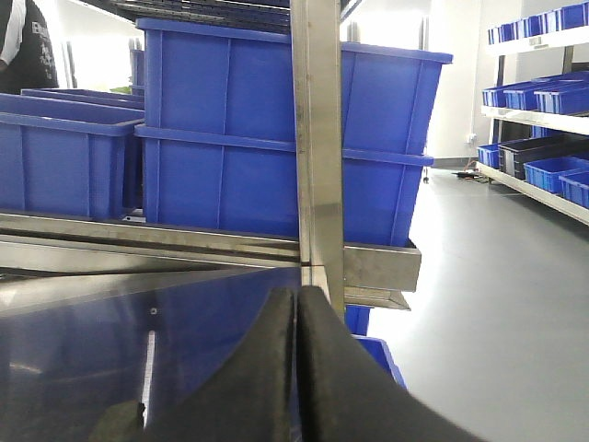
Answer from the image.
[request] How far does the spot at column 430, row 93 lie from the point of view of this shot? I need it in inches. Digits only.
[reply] 28.5
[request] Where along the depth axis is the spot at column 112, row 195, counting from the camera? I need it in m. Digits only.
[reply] 0.711
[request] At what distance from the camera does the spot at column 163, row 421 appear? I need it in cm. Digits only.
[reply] 6.3
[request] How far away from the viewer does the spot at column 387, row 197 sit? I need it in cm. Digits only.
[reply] 76.5
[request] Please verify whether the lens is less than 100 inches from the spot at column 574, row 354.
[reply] Yes.
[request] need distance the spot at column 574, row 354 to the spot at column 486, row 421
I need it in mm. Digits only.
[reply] 633
